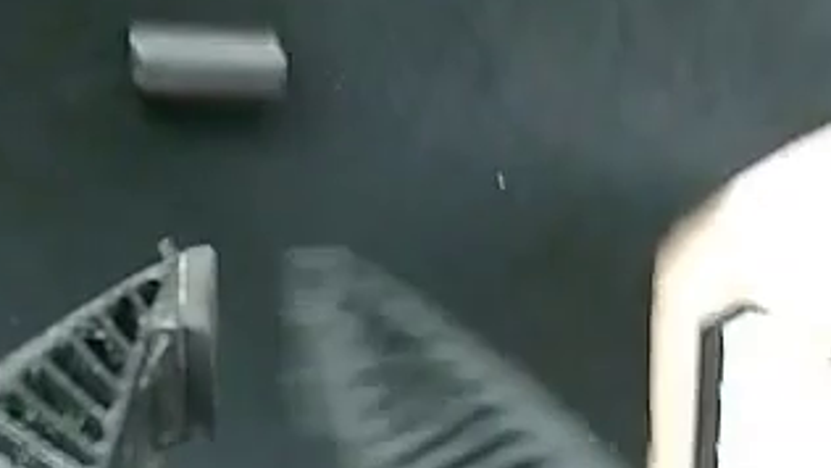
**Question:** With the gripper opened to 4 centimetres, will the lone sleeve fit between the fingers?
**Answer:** Yes

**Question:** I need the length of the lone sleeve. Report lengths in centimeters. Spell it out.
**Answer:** Four centimetres

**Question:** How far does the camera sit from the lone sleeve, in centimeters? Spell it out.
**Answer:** Twenty-nine centimetres

